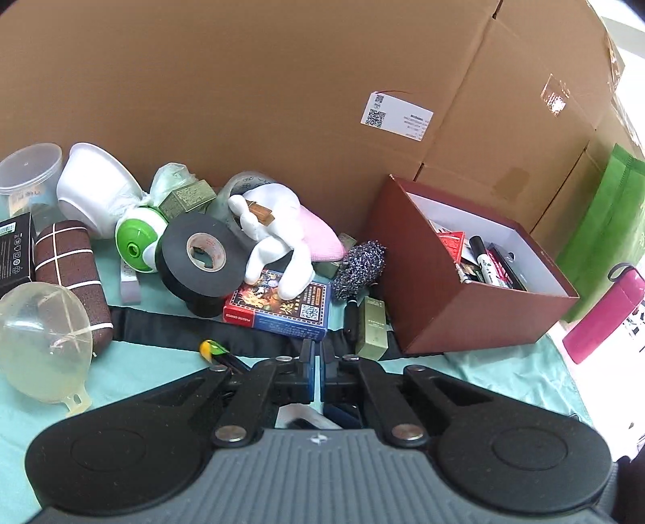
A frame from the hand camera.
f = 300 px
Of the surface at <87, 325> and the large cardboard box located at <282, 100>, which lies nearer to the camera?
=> surface at <87, 325>
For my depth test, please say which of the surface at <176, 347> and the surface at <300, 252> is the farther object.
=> surface at <300, 252>
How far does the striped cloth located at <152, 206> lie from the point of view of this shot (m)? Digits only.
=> Striped cloth not visible.
